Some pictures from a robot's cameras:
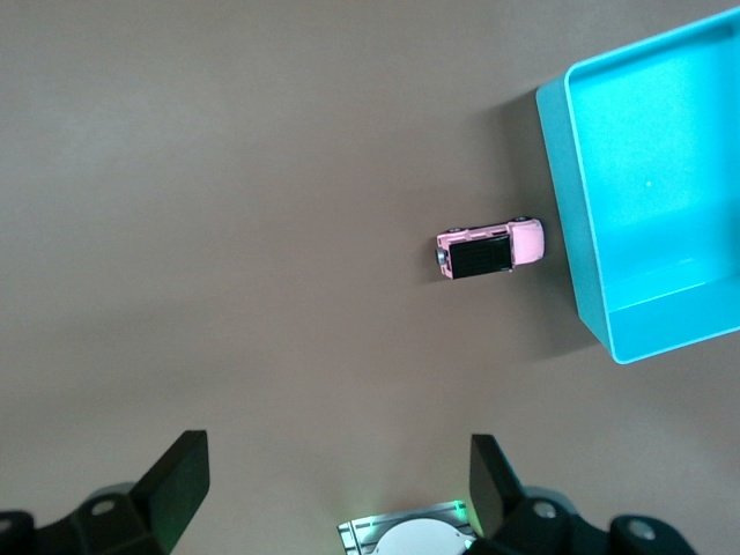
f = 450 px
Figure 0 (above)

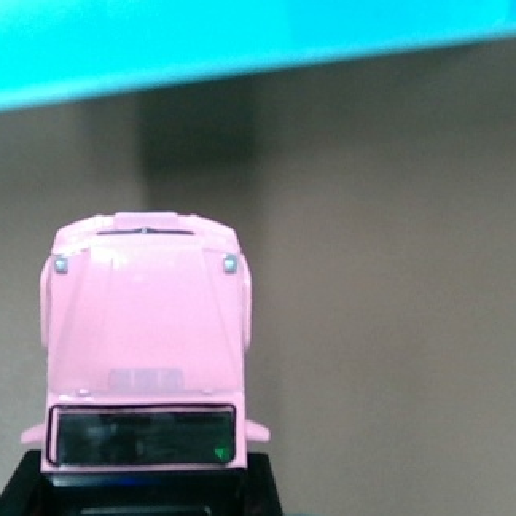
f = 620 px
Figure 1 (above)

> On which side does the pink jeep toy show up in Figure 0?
right
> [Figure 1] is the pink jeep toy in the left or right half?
left
